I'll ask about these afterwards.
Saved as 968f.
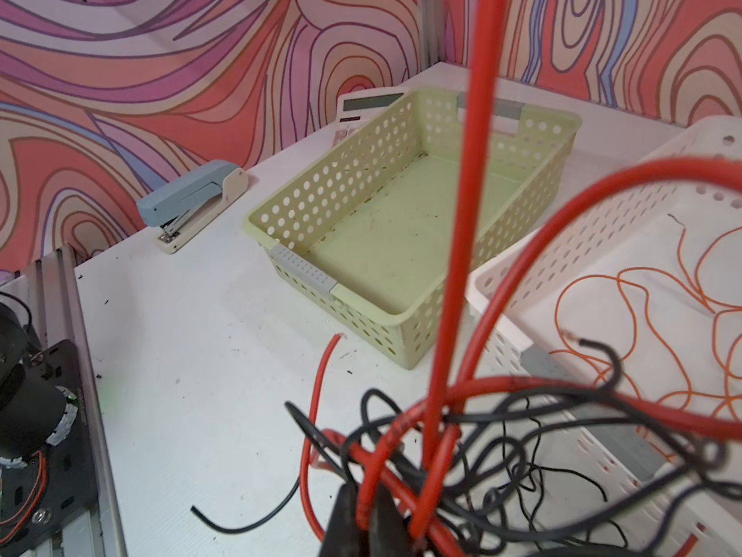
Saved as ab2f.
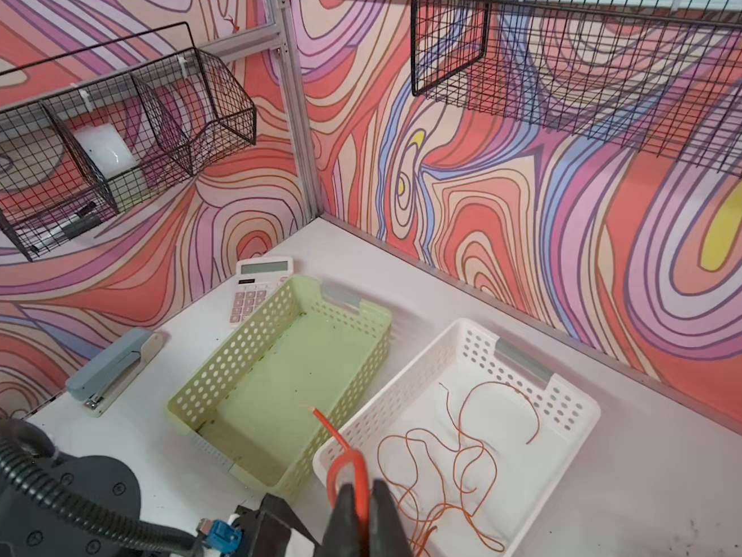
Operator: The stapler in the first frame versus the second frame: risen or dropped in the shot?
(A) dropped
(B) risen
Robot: (B) risen
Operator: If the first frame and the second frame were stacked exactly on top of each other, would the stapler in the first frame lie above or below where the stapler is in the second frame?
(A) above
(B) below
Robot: (A) above
